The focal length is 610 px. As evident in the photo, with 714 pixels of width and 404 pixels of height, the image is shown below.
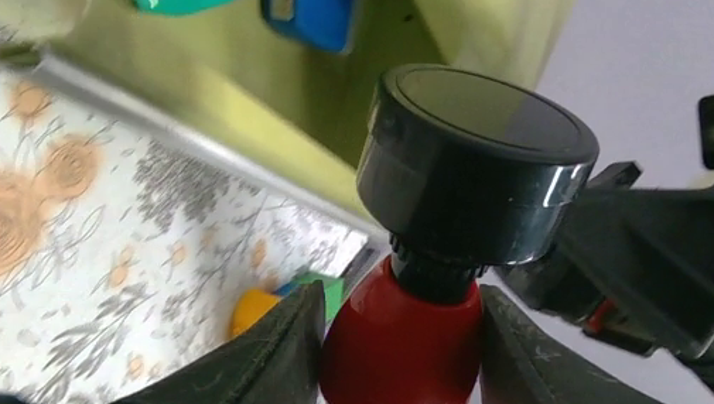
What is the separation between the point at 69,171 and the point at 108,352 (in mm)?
105

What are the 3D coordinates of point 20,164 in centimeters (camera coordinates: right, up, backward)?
(-14.0, 1.5, -26.4)

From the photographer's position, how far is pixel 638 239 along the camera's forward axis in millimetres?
220

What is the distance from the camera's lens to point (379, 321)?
0.113m

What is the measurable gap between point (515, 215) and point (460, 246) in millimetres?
11

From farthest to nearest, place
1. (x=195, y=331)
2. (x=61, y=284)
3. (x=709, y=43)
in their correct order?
(x=709, y=43), (x=195, y=331), (x=61, y=284)

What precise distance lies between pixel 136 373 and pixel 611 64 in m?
0.438

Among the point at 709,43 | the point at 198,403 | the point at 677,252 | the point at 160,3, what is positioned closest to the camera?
the point at 198,403

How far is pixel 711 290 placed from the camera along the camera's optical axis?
213mm

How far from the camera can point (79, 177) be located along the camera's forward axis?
29.4 cm

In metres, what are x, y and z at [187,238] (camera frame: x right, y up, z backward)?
(-0.102, -0.022, -0.377)

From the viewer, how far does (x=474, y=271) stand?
11.2 centimetres

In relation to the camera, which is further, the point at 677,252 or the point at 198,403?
the point at 677,252

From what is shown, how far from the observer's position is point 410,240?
0.104 m

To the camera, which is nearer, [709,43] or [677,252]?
[677,252]

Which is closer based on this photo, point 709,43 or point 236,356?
point 236,356

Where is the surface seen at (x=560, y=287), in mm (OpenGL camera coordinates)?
(107, -45, -310)

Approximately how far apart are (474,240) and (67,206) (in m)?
0.244

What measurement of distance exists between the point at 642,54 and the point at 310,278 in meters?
0.340

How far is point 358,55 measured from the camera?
346 mm

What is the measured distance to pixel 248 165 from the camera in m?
0.175

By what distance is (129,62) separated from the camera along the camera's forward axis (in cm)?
12.3

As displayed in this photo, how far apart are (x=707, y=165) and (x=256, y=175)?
0.259 m
